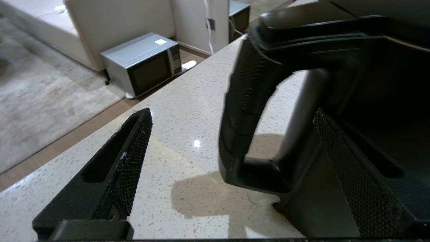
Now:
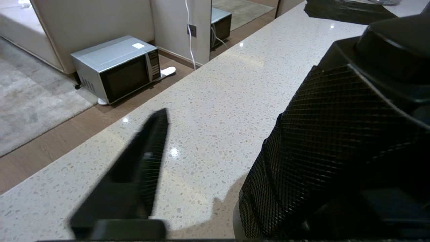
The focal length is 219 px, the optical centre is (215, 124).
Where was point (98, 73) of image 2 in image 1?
[125, 69]
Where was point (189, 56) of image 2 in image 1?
[208, 50]
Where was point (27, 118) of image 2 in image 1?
[66, 112]
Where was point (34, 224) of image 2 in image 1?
hidden
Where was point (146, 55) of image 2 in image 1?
[168, 50]
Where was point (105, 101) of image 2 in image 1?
[132, 95]
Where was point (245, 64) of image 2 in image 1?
hidden
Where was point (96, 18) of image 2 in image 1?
[122, 18]
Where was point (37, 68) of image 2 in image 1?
[72, 67]
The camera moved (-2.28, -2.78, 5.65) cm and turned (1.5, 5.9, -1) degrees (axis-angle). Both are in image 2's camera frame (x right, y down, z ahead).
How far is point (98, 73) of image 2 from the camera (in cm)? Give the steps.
Same point in image 1: (125, 69)
Lens distortion: small
Without the rotation = (125, 69) rotated by (-1.5, -5.9, 1) degrees = (99, 71)
Parallax in y = 71 − 73 = -2 px, too small to triangulate
Estimated depth ≈ 127.8 cm
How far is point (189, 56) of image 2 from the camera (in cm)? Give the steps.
Same point in image 1: (208, 50)
Lens distortion: small
Without the rotation = (208, 50) rotated by (-1.5, -5.9, 1) degrees = (187, 55)
Parallax in x = 187 − 189 = -2 px, too small to triangulate
Estimated depth ≈ 180.5 cm
